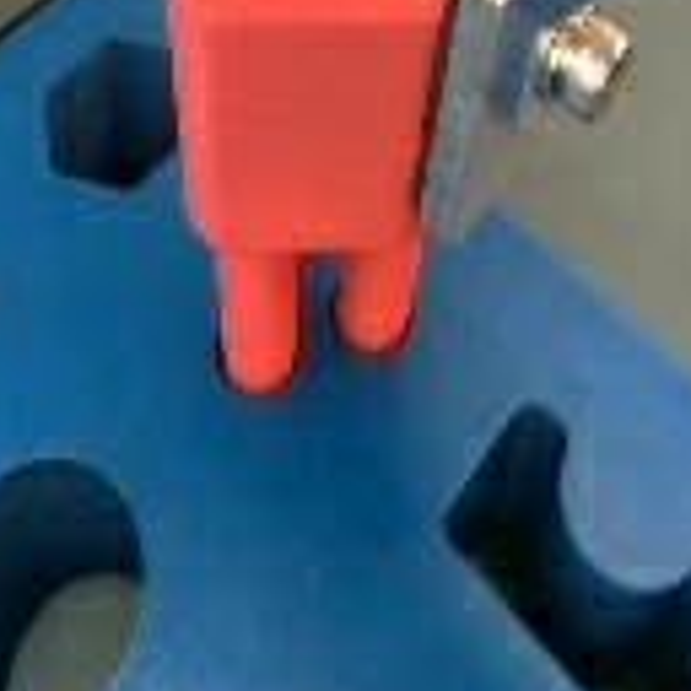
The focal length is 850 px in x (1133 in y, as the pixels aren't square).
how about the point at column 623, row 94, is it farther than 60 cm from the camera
no
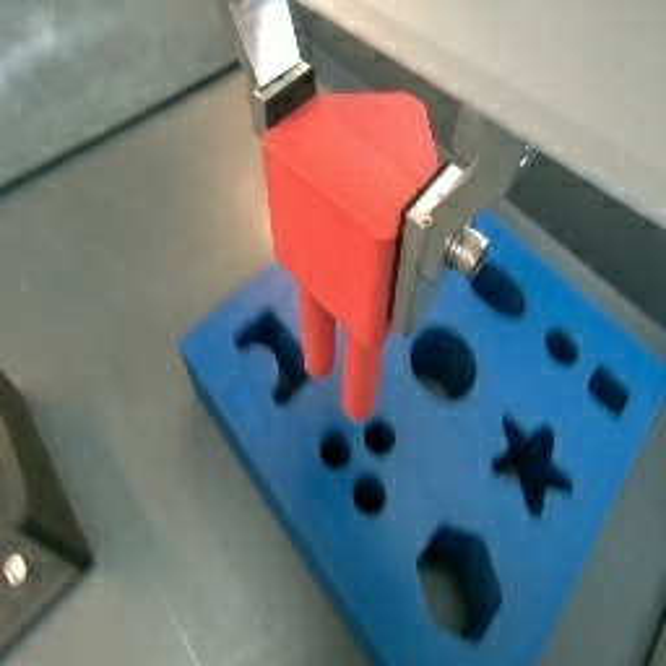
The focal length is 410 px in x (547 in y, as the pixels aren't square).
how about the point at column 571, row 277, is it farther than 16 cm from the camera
yes
